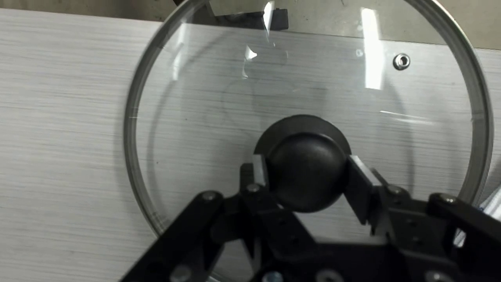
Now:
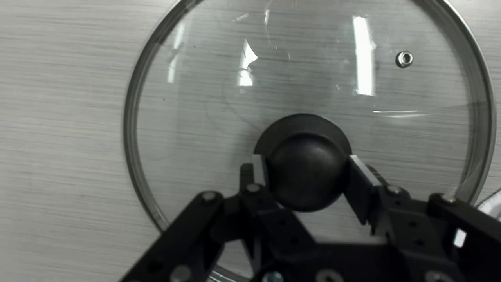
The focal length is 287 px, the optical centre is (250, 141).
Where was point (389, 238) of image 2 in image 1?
on the gripper
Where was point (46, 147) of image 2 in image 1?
[47, 205]
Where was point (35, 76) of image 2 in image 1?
[46, 142]
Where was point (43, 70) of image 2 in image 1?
[54, 137]
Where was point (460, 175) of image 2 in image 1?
hidden
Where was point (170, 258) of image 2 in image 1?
on the gripper
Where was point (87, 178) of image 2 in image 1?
[82, 233]
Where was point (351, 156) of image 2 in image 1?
on the gripper
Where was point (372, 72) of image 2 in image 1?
hidden
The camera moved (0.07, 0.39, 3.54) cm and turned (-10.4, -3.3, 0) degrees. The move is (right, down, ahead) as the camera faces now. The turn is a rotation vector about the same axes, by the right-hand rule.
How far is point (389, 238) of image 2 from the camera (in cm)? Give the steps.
Same point in image 1: it moves with the camera, so can't triangulate
Depth by eye ~ 9.4 cm
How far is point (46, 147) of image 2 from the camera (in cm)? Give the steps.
Same point in image 1: (47, 205)
Lens distortion: small
Without the rotation = (47, 205) rotated by (10.4, 3.3, 0) degrees = (75, 151)
Shift in x = 75 - 46 = 29 px
Pixels from centre = 75 - 250 = -175 px
Depth = (focal length * move right - pixels from centre * move ahead) / shift = (287 * 0.07 - (-175) * 3.54) / 29 = (20.09 - (-619.5)) / 29 = 639.59 / 29 = 22.1 cm
